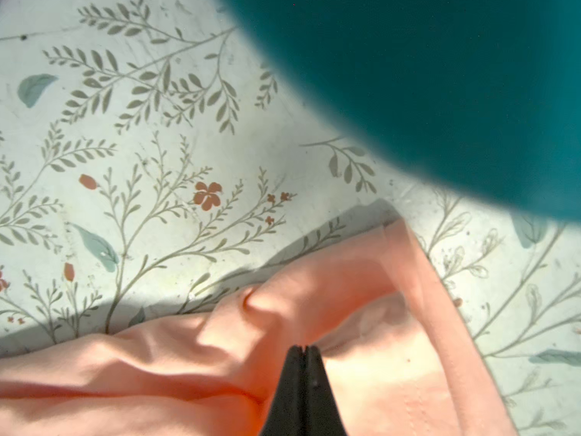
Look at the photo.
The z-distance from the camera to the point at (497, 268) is 0.115 metres.
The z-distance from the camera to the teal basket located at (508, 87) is 0.101 metres.
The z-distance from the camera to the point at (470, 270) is 0.117 metres.
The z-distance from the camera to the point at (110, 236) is 0.143 metres.
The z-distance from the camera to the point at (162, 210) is 0.136 metres.
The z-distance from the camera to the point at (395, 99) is 0.109 metres.
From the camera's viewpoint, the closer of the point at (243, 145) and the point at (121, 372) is the point at (243, 145).
